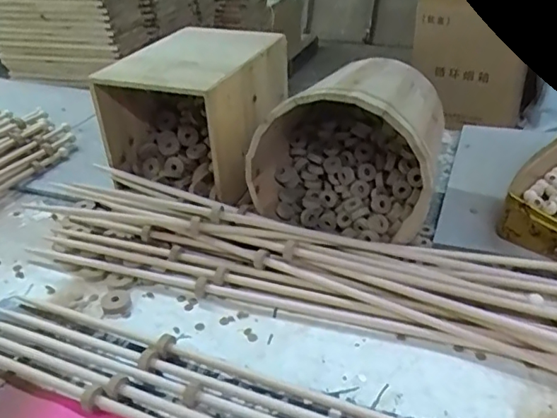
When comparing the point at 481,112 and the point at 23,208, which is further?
the point at 481,112

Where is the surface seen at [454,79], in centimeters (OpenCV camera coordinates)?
(70.8, -52.3, 209.3)

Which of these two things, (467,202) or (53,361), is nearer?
(53,361)

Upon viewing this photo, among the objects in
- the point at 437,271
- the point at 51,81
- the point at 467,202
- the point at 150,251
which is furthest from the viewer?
the point at 51,81

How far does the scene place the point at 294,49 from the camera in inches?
103.10

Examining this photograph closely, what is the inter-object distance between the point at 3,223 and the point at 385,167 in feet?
1.972

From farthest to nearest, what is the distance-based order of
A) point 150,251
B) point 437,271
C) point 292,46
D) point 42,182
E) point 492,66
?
point 292,46 > point 492,66 > point 42,182 > point 150,251 > point 437,271

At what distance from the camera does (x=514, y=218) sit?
65.6cm

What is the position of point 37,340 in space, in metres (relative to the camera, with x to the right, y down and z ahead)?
(-0.277, 0.152, 0.597)

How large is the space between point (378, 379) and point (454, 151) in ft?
1.664

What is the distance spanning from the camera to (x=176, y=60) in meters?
0.745

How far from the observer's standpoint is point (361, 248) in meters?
0.638

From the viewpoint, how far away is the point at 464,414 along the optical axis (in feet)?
1.603

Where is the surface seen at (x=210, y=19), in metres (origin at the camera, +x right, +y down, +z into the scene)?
(-0.219, -0.609, 1.665)

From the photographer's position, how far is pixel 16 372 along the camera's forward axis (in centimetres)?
56.2

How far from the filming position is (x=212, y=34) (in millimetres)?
801

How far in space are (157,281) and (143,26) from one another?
870mm

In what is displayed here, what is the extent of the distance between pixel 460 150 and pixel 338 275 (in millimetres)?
392

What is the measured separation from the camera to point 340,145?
723 mm

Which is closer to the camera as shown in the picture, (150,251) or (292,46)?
(150,251)

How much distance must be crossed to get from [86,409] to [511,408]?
0.407 m

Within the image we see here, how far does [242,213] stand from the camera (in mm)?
681

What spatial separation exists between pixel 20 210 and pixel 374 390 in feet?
2.066
